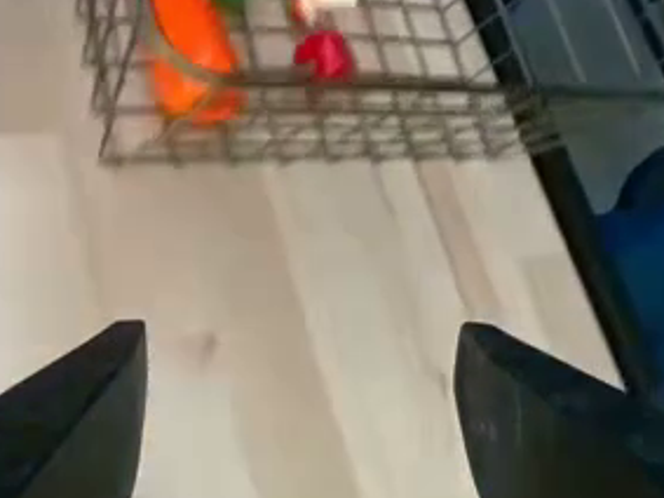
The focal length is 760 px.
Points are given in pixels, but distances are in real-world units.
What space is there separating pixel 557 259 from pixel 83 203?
27.8cm

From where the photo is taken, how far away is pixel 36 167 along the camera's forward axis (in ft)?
1.033

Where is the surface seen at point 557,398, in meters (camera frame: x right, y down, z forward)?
(0.023, 0.015, 0.083)

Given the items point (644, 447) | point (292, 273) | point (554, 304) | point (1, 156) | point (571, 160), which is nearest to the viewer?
point (644, 447)

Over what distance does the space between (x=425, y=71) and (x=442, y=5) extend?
2.41 inches

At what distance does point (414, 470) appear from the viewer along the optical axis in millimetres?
359

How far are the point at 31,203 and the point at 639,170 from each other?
77.7 centimetres

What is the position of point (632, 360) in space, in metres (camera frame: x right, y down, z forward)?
(0.168, 0.063, 0.457)

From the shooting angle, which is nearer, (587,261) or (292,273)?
(292,273)

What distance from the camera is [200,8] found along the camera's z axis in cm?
34.9

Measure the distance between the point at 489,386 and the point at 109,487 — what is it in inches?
1.83

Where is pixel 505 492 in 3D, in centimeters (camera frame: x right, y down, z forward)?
(2.0, 2.8, 9.4)

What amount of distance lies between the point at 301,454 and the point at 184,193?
12.7 cm

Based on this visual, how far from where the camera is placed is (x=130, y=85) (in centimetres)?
35.4

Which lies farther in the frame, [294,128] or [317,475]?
[294,128]

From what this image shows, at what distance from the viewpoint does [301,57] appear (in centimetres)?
39.4

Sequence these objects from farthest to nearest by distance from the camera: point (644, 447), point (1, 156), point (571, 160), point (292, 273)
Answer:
1. point (571, 160)
2. point (292, 273)
3. point (1, 156)
4. point (644, 447)

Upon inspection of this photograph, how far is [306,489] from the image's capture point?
32.8cm

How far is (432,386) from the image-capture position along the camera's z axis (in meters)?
0.382

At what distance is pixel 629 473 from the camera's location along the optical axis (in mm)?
70

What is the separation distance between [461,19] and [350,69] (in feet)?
0.452

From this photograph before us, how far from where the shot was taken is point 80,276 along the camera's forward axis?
308mm

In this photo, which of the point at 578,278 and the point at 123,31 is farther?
the point at 578,278
